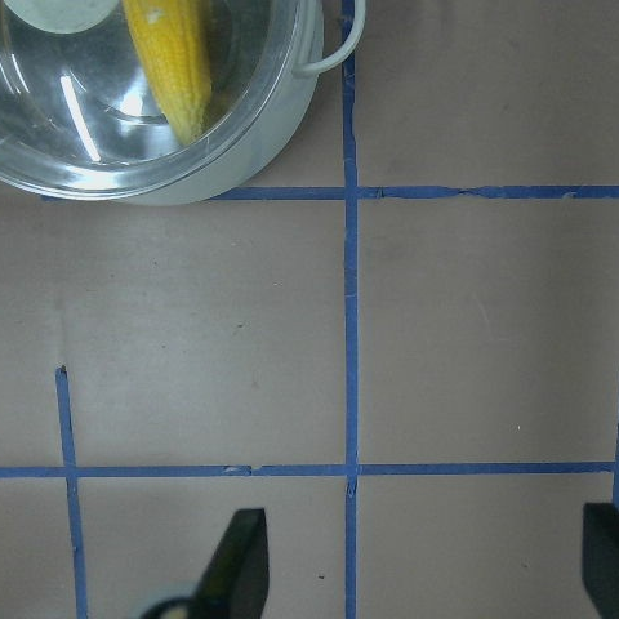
Find: distance between gripper tips and the corn located at (167, 29).
Answer: About 35.0 cm.
Find: distance between gripper tips and the lid located at (56, 99).
Answer: About 40.0 cm.
